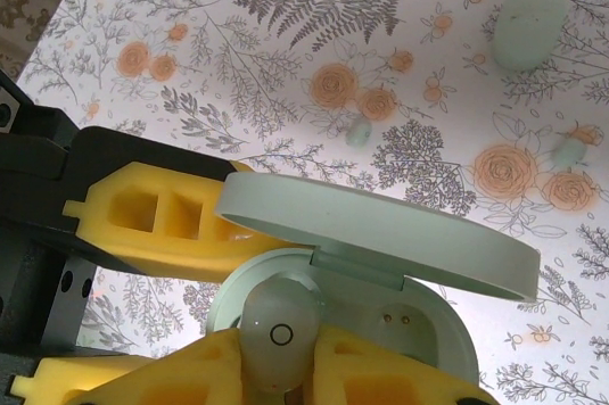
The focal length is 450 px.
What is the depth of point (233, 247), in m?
0.102
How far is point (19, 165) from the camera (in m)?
0.112
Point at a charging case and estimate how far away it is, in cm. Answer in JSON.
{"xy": [414, 330], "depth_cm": 9.6}
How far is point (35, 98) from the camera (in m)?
0.500
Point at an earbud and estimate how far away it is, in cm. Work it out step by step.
Location: (279, 321)
Endpoints: (266, 392), (288, 279)
Apparent span = √((288 − 266)² + (392 − 279)²) = 115 px
Physical span ≈ 2.1 cm
Distance from the camera = focal length × physical span / apparent span = 450 × 2.1 / 115 = 8.2 cm
